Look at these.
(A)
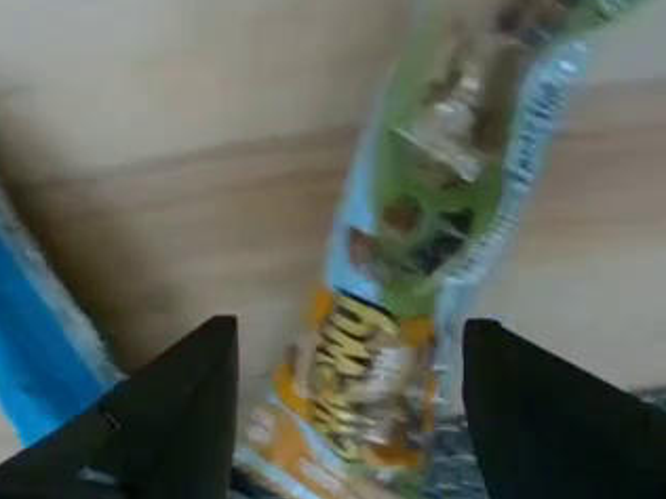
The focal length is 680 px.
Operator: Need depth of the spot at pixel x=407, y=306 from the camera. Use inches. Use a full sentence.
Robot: The spot at pixel x=407, y=306 is at a depth of 4.6 in.
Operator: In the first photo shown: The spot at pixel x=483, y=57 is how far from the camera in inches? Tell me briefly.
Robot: The spot at pixel x=483, y=57 sits 4.1 in from the camera.
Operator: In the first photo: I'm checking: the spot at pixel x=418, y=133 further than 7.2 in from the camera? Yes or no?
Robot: No
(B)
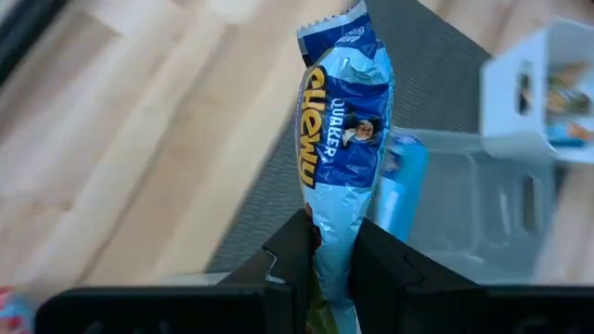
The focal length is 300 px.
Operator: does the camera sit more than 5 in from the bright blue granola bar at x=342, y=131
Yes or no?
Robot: No
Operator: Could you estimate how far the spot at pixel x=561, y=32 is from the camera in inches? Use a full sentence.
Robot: The distance between the lens and the spot at pixel x=561, y=32 is 12.5 in.
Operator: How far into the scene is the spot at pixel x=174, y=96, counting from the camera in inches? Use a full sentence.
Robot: In camera coordinates, the spot at pixel x=174, y=96 has a depth of 11.0 in.
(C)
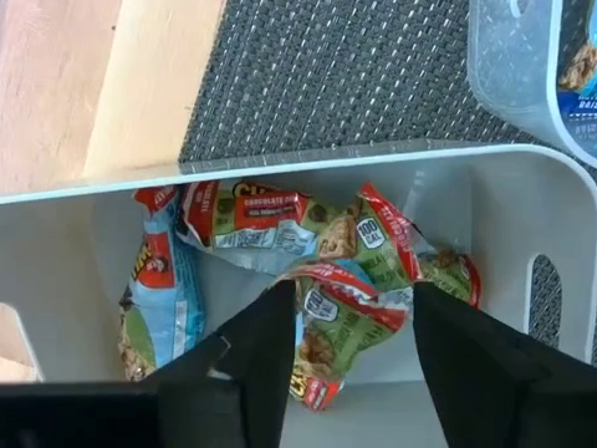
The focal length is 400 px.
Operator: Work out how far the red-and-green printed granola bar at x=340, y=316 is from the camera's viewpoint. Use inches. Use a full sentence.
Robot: The red-and-green printed granola bar at x=340, y=316 sits 5.0 in from the camera.
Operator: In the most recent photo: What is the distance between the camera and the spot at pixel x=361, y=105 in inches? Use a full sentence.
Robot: The range from the camera to the spot at pixel x=361, y=105 is 6.6 in.
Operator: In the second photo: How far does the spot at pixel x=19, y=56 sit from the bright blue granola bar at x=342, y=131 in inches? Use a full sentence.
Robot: Going straight from the bright blue granola bar at x=342, y=131 to the spot at pixel x=19, y=56 covers 12.3 in.
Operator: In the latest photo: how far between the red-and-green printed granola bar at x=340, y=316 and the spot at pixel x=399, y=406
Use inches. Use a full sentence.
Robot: The estimated distance from the spot at pixel x=399, y=406 to the red-and-green printed granola bar at x=340, y=316 is 3.8 in.
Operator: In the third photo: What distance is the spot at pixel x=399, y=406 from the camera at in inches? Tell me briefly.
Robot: The spot at pixel x=399, y=406 sits 7.6 in from the camera.
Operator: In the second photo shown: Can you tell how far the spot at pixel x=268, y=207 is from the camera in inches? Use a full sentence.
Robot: The distance between the lens and the spot at pixel x=268, y=207 is 11.6 in.
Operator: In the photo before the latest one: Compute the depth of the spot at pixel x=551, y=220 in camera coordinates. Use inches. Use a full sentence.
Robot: The distance from the camera to the spot at pixel x=551, y=220 is 14.8 in.
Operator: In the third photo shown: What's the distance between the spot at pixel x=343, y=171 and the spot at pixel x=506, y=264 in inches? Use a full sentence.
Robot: From the spot at pixel x=343, y=171 to the spot at pixel x=506, y=264 it is 3.0 in.
